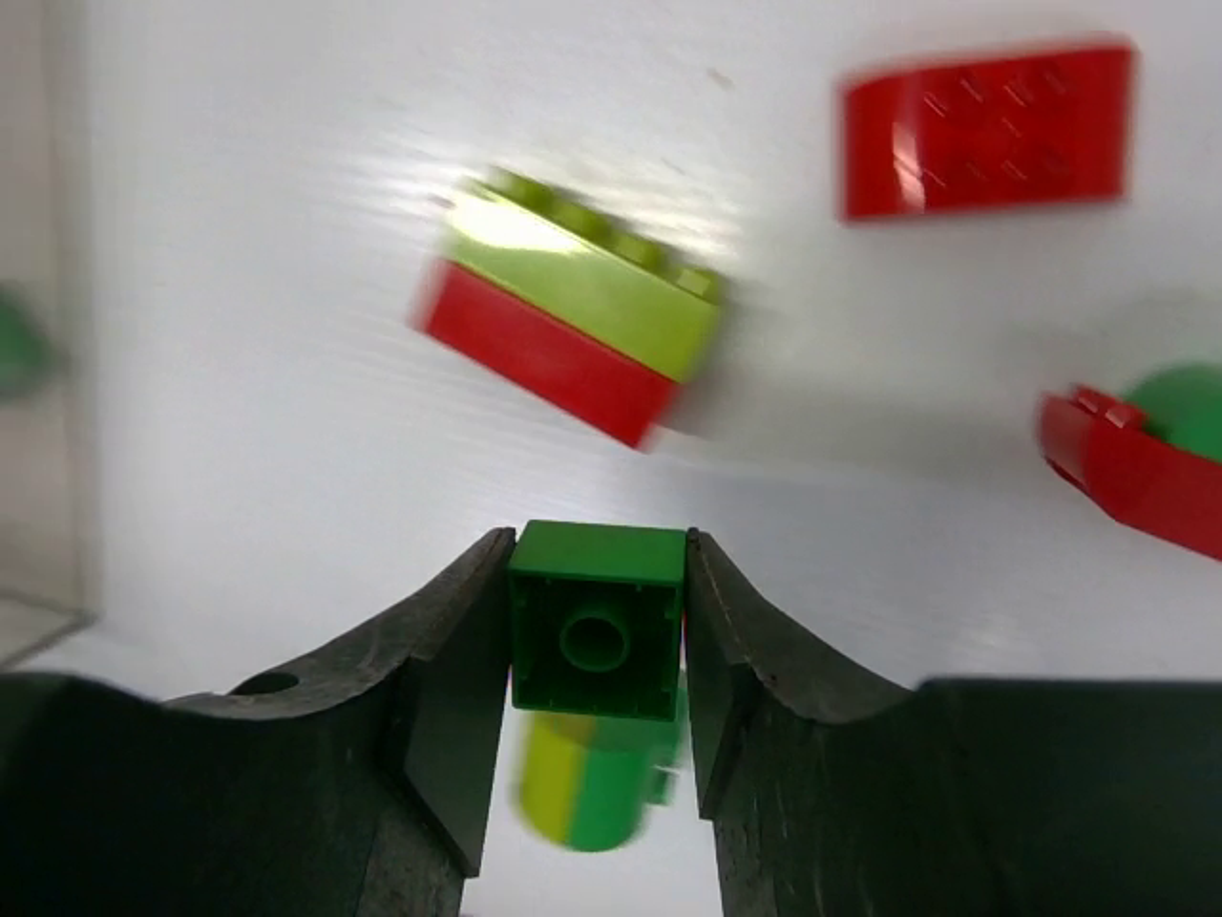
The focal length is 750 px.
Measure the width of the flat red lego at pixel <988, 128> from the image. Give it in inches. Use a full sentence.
The flat red lego at pixel <988, 128> has a width of 1.2 in.
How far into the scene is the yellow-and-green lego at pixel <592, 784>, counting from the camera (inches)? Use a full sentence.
From the viewpoint of this photo, the yellow-and-green lego at pixel <592, 784> is 7.4 in away.
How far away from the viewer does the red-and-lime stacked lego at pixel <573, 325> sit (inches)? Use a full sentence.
The distance between the camera and the red-and-lime stacked lego at pixel <573, 325> comes out to 6.7 in.
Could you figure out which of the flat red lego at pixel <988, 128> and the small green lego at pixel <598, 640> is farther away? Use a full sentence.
Of the flat red lego at pixel <988, 128> and the small green lego at pixel <598, 640>, the one sitting further away is the flat red lego.
